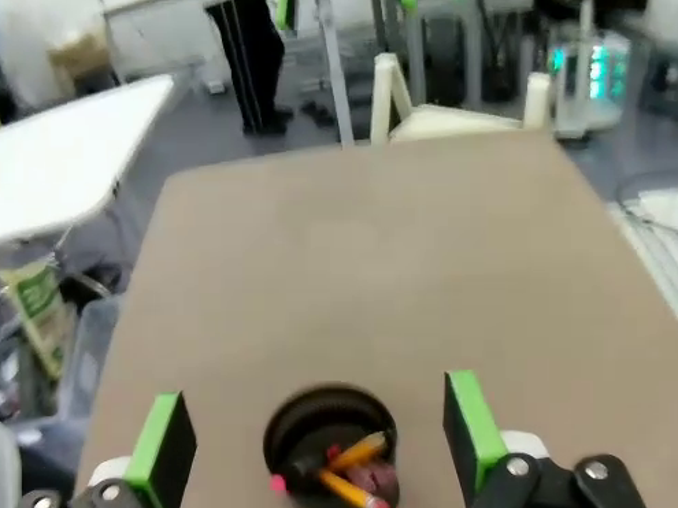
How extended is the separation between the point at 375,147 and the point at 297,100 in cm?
231.4

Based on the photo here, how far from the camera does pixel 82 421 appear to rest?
134.9cm

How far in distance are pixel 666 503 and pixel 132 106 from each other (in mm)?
1184

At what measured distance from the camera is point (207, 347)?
0.48 metres

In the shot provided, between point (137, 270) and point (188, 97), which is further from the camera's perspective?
point (188, 97)

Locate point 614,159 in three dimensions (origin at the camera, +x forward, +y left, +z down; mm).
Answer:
(2120, -1331, -455)

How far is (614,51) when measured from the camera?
6.893ft

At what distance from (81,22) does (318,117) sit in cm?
214.8

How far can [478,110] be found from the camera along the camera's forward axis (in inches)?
88.11

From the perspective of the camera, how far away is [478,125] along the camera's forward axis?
3.879 ft

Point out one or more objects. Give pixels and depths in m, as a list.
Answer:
- holder (330,463): 0.321 m

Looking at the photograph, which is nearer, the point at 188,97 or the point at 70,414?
the point at 70,414

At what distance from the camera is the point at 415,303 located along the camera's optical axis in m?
0.49

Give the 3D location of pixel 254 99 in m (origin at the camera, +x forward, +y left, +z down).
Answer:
(2.411, 0.424, -0.786)

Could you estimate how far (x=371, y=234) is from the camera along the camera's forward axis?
580mm

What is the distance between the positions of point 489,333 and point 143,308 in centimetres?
37.6

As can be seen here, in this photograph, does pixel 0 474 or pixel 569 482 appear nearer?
pixel 569 482

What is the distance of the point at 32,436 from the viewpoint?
4.308 feet
